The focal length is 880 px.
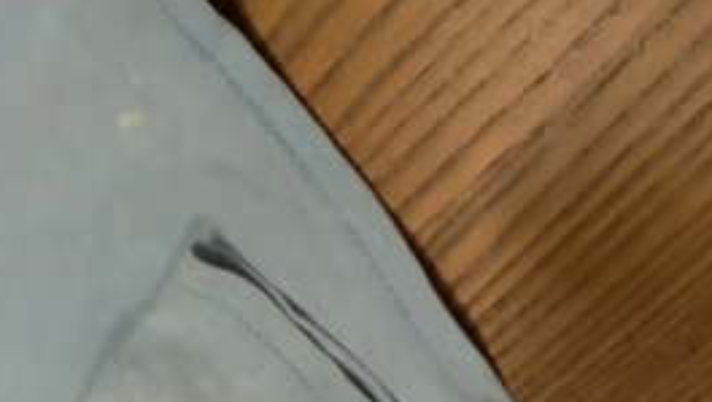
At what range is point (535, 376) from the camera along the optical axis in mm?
187

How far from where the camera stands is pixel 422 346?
0.195m

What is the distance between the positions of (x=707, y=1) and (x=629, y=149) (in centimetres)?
3.1

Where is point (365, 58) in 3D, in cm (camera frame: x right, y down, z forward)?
(0.2, -3.0, 18.9)

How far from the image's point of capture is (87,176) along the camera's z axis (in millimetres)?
223

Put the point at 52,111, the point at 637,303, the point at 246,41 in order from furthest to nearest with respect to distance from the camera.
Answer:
the point at 52,111, the point at 246,41, the point at 637,303

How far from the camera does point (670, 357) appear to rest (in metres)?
0.174

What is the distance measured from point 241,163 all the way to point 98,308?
6.0cm

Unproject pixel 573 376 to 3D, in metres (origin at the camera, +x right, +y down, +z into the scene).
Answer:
(0.047, 0.038, 0.183)

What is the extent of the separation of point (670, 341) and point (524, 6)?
0.242 feet

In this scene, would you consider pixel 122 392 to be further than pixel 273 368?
Yes

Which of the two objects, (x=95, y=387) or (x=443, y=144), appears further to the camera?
(x=95, y=387)

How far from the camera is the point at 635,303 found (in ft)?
0.575

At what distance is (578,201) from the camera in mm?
176

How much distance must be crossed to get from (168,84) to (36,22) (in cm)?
4.0

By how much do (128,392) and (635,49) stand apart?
152 millimetres

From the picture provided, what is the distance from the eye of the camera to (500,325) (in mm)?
188

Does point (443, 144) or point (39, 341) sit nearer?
point (443, 144)

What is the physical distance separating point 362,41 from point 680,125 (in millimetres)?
68

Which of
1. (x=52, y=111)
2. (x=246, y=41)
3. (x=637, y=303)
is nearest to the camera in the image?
(x=637, y=303)

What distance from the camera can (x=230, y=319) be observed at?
21.4 centimetres

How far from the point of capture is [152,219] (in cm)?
21.7

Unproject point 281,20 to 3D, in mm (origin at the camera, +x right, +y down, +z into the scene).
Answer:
(-16, -39, 196)
